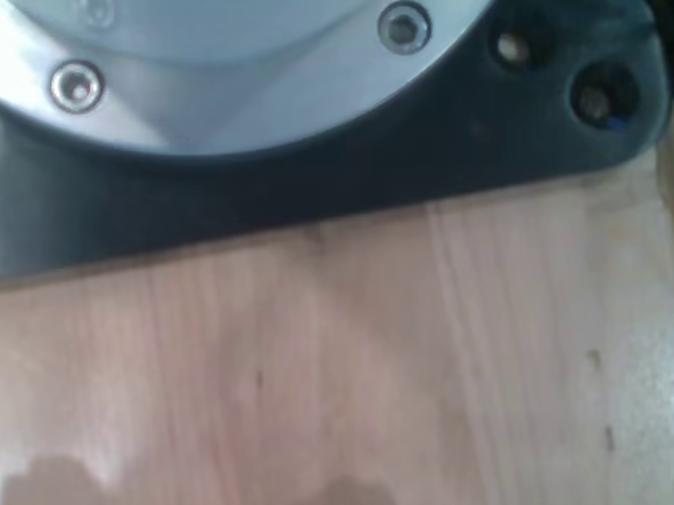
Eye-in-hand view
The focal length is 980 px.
Of the two, the spot at pixel (549, 298) and the spot at pixel (246, 95), the one nearest the camera is the spot at pixel (246, 95).
Relative to the camera, the spot at pixel (388, 208) sits at a depth of 17.4 centimeters.
The vector from the spot at pixel (549, 298) to the spot at pixel (248, 29) has a length of 8.4 centimeters.
The spot at pixel (246, 95) and the spot at pixel (388, 208) are 3.8 centimeters apart.
The camera's distance to the spot at pixel (58, 444) comes out to 16.7 centimeters.
